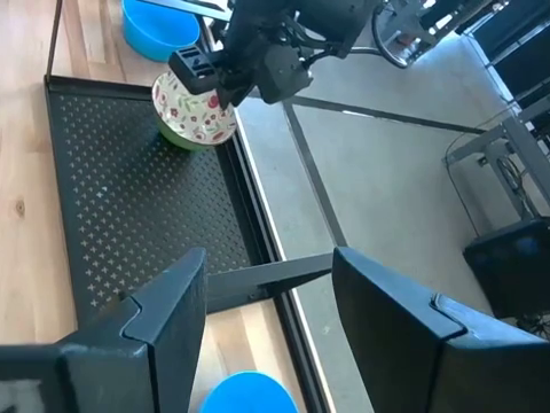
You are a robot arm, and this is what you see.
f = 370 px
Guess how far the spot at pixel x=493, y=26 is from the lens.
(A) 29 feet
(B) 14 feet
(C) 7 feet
(B) 14 feet

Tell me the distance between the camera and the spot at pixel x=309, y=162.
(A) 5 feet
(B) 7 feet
(B) 7 feet

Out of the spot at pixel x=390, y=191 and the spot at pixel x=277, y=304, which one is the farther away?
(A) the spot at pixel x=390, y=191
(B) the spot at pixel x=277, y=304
(A) the spot at pixel x=390, y=191

